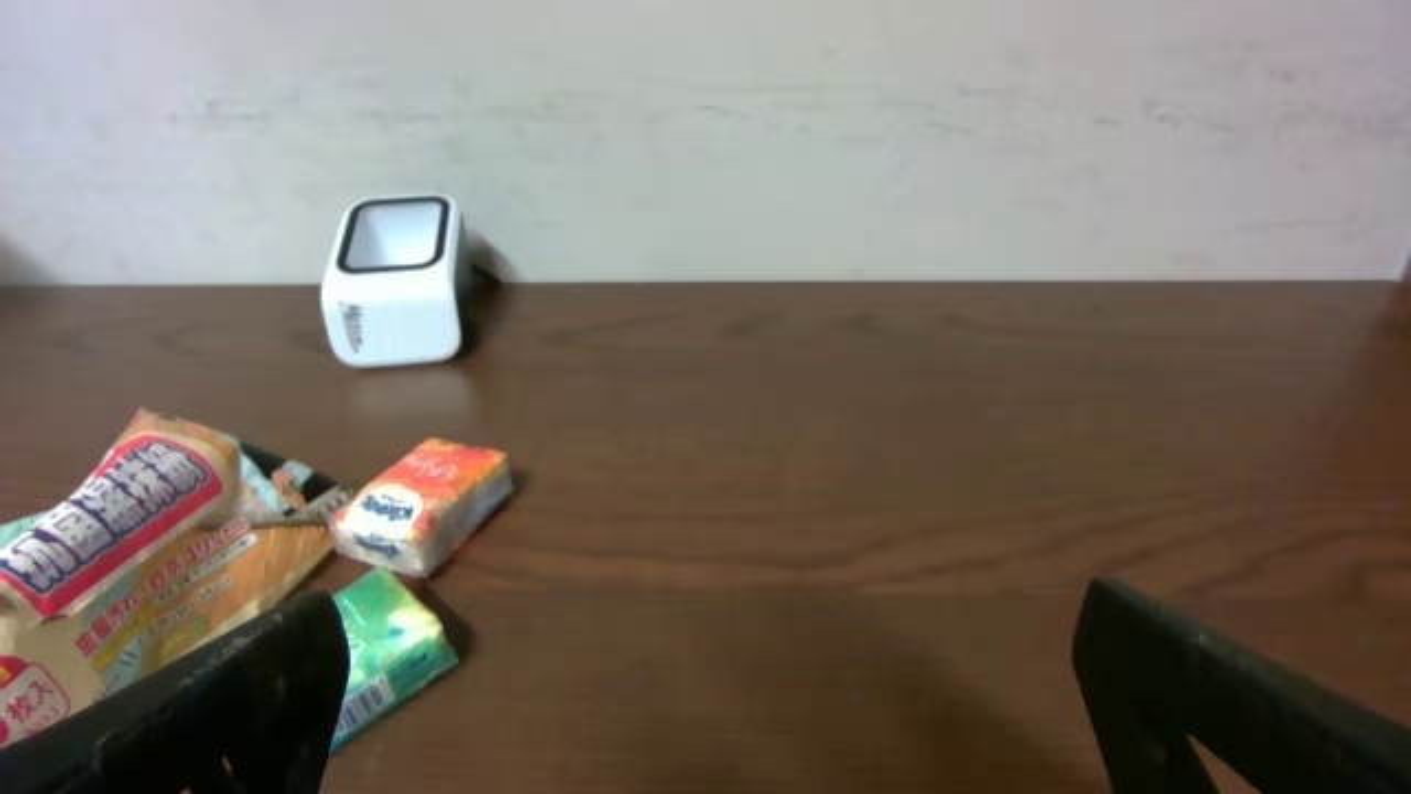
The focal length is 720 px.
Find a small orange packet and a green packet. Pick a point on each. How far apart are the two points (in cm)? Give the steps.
Small orange packet: pixel (422, 506), depth ~ 31.5 cm
Green packet: pixel (386, 642), depth ~ 26.4 cm
Gap in the image plane ~ 4.3 cm
Depth gap = 31.5 - 26.4 = 5.1 cm
Straight-line distance = sqrt(gap in the image plane**2 + depth gap**2) = sqrt(4.3**2 + 5.1**2) = 6.7 cm
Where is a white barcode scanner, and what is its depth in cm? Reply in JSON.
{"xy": [400, 281], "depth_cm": 46.6}
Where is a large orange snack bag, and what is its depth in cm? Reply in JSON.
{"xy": [133, 554], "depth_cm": 25.7}
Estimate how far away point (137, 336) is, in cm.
55.1
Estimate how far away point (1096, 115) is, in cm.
51.4
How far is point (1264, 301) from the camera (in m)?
0.533
